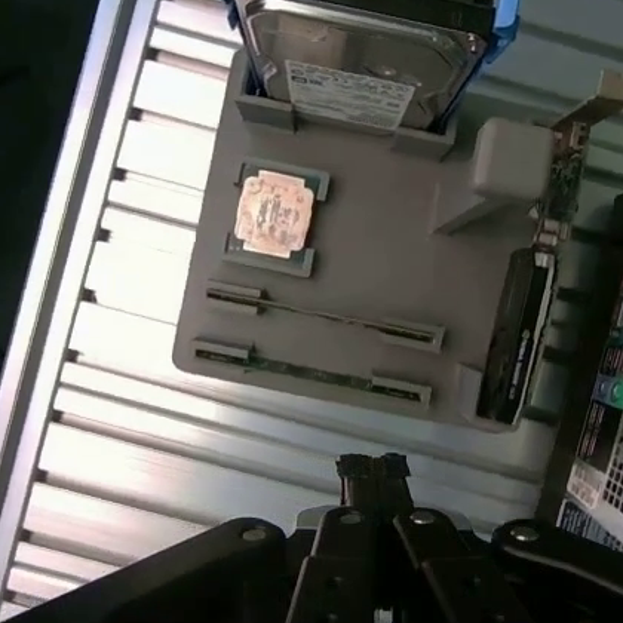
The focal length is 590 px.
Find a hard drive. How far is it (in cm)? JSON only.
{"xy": [356, 43], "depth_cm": 23.6}
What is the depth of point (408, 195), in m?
0.360
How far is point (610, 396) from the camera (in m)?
0.333
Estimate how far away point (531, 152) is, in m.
0.227
